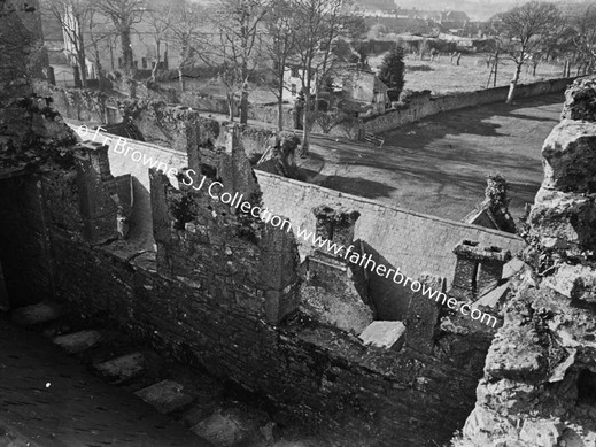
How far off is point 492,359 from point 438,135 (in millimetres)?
34483

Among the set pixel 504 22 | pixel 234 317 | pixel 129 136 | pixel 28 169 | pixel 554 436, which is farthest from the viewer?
pixel 504 22

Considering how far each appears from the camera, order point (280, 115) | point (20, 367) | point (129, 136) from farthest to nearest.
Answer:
point (280, 115) → point (129, 136) → point (20, 367)

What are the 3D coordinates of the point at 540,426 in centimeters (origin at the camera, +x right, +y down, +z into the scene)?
(168, 141, 368)

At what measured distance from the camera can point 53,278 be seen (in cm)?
806

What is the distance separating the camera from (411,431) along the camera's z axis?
19.6 ft

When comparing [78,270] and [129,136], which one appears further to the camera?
[129,136]

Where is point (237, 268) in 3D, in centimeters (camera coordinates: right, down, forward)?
(-69, 51, 596)

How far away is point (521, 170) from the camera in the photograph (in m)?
29.6

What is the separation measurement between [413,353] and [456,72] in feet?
223

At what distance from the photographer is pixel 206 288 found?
630 centimetres

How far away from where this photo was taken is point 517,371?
3.71 meters

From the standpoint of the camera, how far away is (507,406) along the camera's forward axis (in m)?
3.81

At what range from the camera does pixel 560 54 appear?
60509 millimetres

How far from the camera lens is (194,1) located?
62001mm

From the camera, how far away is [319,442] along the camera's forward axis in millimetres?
6017

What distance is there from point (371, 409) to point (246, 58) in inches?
1093

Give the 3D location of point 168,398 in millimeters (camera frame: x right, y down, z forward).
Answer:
(-1537, 2067, 6207)

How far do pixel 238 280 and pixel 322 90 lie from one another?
38.0m

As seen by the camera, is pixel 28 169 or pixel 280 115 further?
pixel 280 115

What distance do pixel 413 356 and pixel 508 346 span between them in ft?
7.05

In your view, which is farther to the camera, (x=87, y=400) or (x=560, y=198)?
(x=87, y=400)

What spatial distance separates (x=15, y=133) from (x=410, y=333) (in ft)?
19.7
